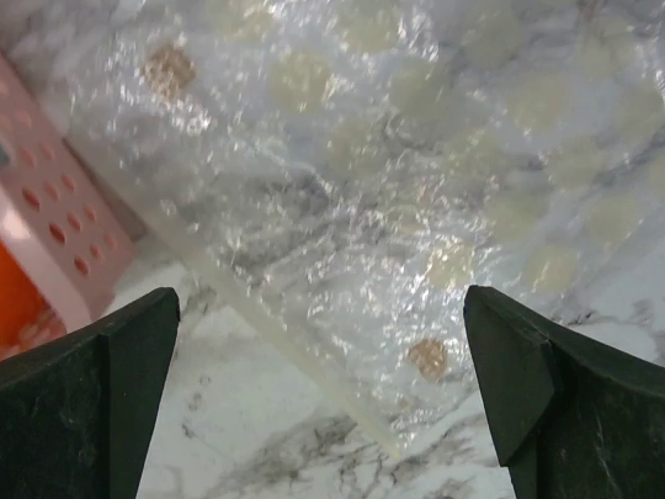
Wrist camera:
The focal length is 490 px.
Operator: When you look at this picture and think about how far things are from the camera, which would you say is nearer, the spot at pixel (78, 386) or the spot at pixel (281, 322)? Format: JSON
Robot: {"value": "spot at pixel (78, 386)"}
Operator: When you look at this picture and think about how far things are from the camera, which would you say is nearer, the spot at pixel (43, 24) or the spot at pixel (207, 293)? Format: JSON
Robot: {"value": "spot at pixel (43, 24)"}
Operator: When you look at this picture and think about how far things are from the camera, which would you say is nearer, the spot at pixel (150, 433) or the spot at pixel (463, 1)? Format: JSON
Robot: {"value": "spot at pixel (150, 433)"}
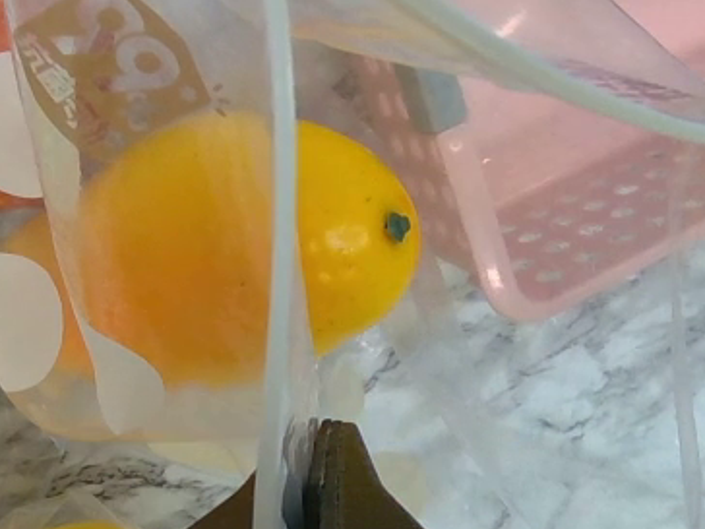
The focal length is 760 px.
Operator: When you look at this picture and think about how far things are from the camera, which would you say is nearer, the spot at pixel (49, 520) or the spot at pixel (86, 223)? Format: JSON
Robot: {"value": "spot at pixel (86, 223)"}
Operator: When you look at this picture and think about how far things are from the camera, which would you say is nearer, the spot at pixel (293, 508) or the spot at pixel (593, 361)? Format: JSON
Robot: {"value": "spot at pixel (293, 508)"}
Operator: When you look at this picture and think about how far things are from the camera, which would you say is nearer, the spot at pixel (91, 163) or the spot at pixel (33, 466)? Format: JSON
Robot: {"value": "spot at pixel (91, 163)"}
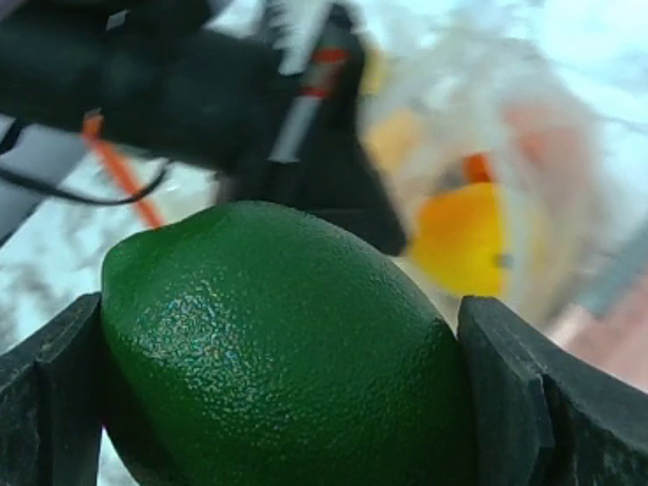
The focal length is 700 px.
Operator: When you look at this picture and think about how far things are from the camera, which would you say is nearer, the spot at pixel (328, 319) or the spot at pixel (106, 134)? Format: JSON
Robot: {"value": "spot at pixel (328, 319)"}
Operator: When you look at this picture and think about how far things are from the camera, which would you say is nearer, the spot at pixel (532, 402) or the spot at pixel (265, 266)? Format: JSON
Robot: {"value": "spot at pixel (532, 402)"}
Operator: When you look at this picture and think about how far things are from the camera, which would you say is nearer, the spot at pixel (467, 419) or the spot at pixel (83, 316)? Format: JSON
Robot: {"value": "spot at pixel (467, 419)"}
